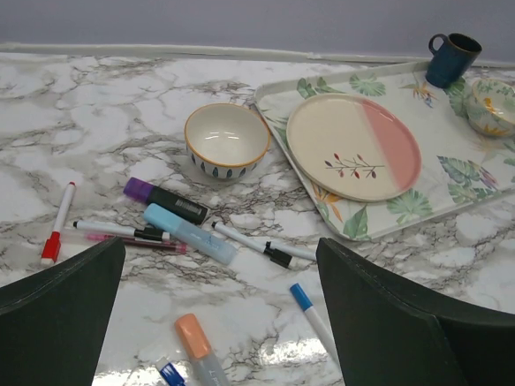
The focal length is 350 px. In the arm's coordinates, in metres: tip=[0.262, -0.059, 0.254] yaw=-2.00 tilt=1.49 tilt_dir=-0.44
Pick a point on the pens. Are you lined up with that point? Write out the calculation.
Pens: at (188, 231)
Going straight down, the gripper lands at: (196, 357)
Offset right in the image ≈ -0.018 m
Offset up in the image ≈ 0.135 m
Image right, in the arm's axes = (cos(yaw), sin(yaw)) = (cos(-2.00), sin(-2.00)) = (-0.416, -0.909)
Image up, in the arm's axes = (-sin(yaw), cos(yaw)) = (0.909, -0.416)
Move = offset right · image right + offset up · image up = -0.018 · (-0.416, -0.909) + 0.135 · (0.909, -0.416) = (0.130, -0.040) m
New position = tip + move = (0.262, -0.059) + (0.130, -0.040) = (0.392, -0.099) m
Distance to move = √(0.130² + (-0.040)²) = 0.136 m
Lined up (within 0.02 m)? 0.136 ≥ 0.02, so no
